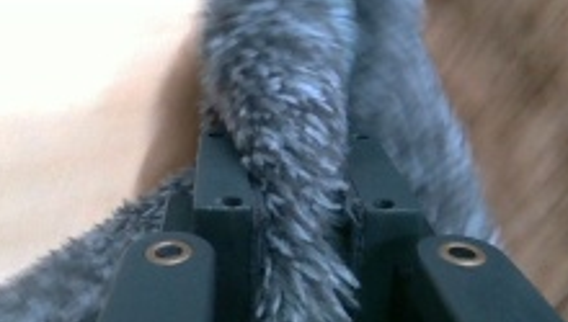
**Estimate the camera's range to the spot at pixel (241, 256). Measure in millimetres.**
84

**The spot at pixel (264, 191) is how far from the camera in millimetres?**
92

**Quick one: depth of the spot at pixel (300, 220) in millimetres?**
89

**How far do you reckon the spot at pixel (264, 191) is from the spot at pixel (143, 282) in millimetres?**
29

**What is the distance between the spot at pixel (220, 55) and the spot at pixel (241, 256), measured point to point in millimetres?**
42

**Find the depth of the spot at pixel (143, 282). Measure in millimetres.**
70

